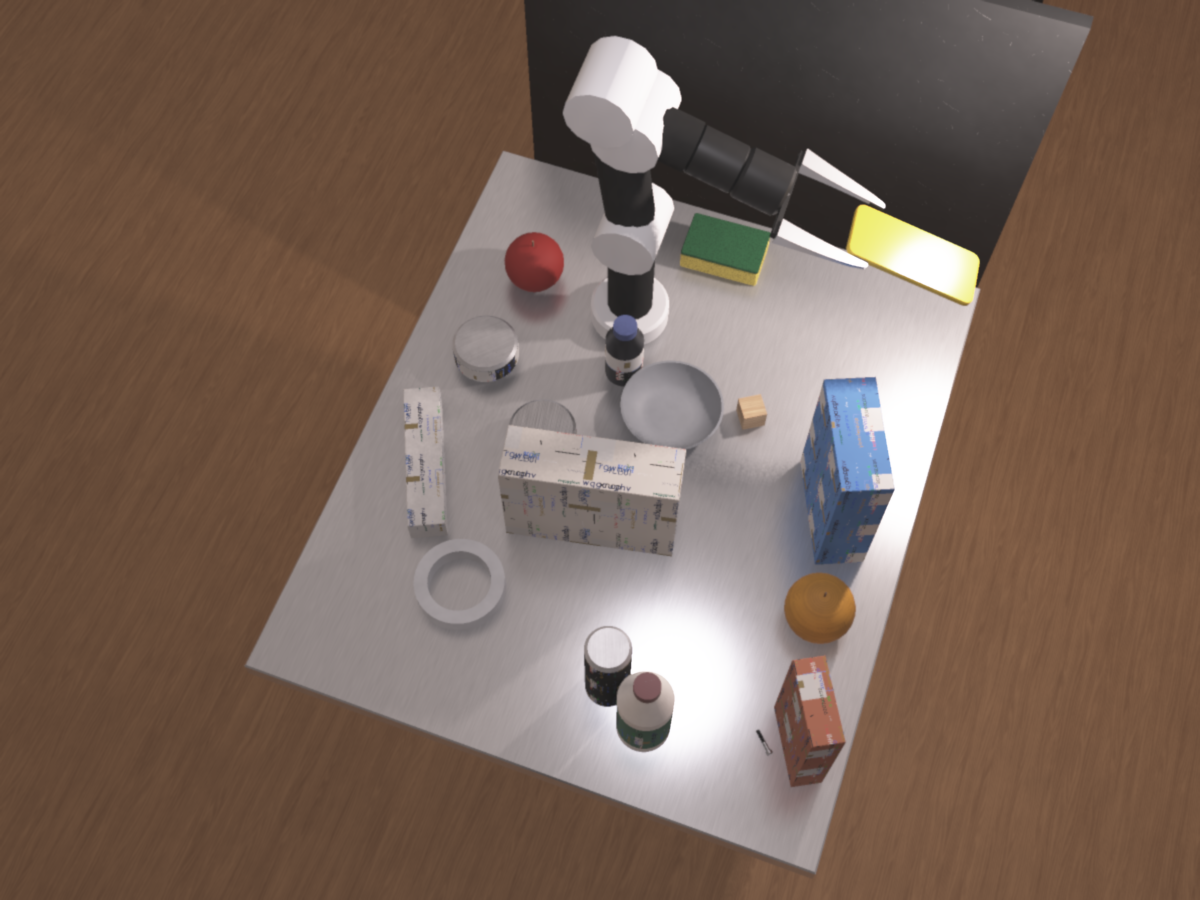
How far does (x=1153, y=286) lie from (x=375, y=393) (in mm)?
1670

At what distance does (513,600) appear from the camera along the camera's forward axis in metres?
1.64

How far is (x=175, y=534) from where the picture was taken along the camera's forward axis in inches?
104.86

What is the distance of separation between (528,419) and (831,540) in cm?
40.4

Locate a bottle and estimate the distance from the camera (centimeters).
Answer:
(623, 350), 170.1 centimeters

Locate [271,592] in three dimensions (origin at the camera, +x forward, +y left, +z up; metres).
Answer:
(2.608, 0.627, -0.272)

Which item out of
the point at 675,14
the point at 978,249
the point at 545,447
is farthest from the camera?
the point at 978,249

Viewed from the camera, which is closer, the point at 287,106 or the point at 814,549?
the point at 814,549

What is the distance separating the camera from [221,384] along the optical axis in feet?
9.25

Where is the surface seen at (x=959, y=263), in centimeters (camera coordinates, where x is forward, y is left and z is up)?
(153.2, -40.3, 20.9)

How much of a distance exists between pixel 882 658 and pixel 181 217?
5.804 feet

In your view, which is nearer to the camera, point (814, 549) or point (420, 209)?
point (814, 549)

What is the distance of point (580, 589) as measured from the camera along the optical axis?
164.4cm

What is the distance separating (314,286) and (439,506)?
1.41 m

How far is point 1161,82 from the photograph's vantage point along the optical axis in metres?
3.19

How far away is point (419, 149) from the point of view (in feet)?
10.17

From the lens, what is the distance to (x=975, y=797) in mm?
2431

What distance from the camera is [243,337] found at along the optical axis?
2.87 metres

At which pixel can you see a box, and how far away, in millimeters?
(591,490), 1532 millimeters
